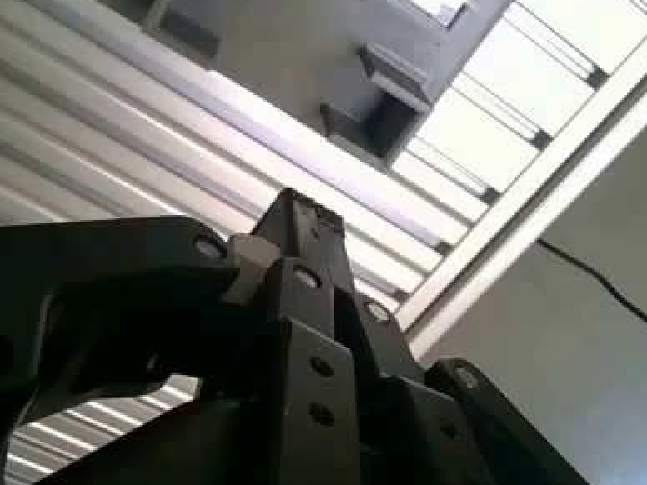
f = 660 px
Tell me which of pixel x=274, y=45 and pixel x=417, y=189 is more distant from the lens.
pixel x=417, y=189

Could you tell me how far apart pixel x=274, y=45 and pixel x=417, y=189 really are?
around 4.4 inches

Report the depth value at pixel x=269, y=217.
around 5.9 inches

how far is it pixel x=346, y=190 to pixel x=417, y=45
around 3.4 inches

What distance separates pixel x=64, y=445 from the camera?
around 17.8 inches

